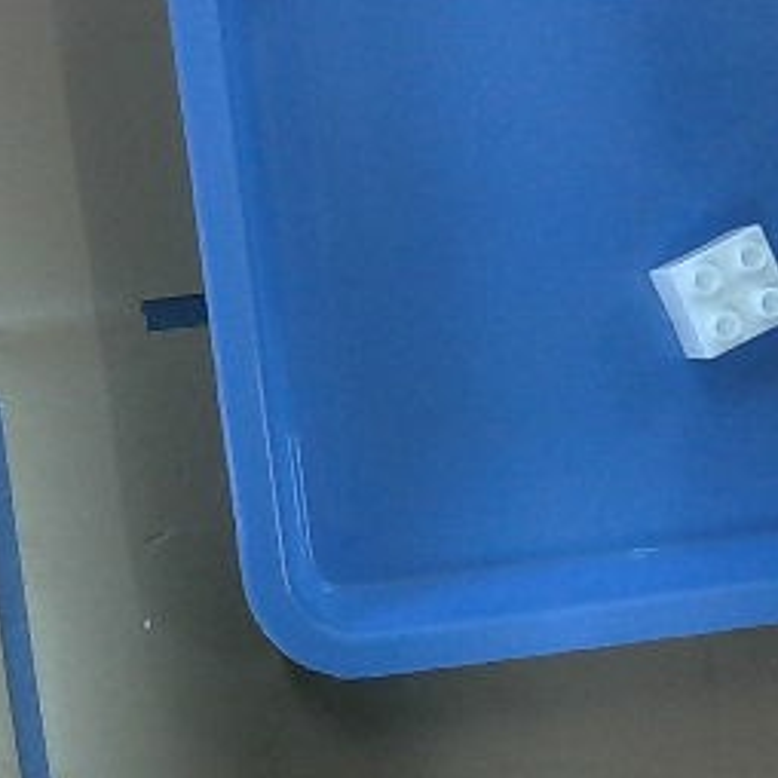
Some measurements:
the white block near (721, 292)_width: 3.6 cm
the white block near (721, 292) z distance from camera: 45.0 cm
